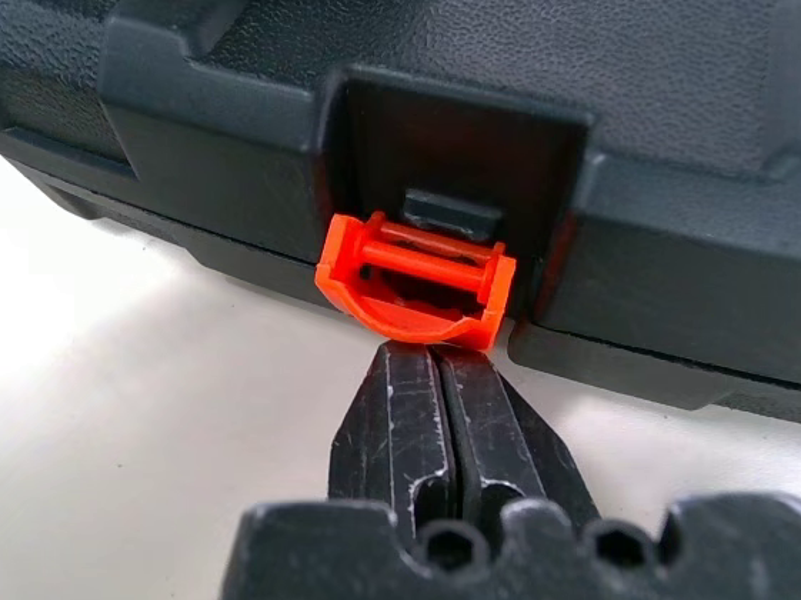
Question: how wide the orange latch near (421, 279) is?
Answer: Close to 1.7 centimetres.

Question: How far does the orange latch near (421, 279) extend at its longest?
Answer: Best guess, 2.7 centimetres.

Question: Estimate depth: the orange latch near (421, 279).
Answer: Somewhere near 8.6 centimetres.

